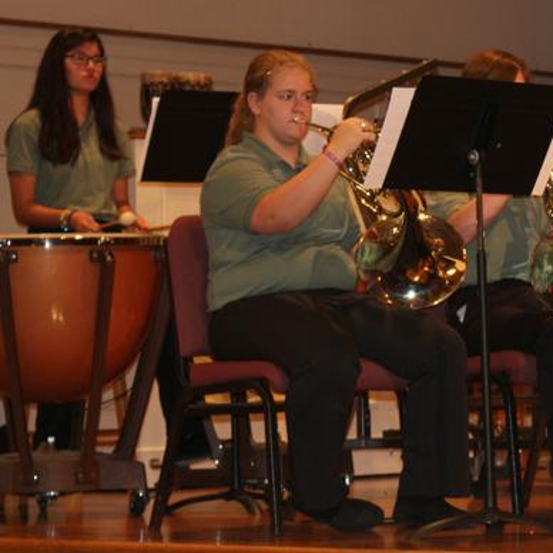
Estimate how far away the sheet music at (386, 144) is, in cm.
686.1
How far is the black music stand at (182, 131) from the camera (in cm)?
946.0
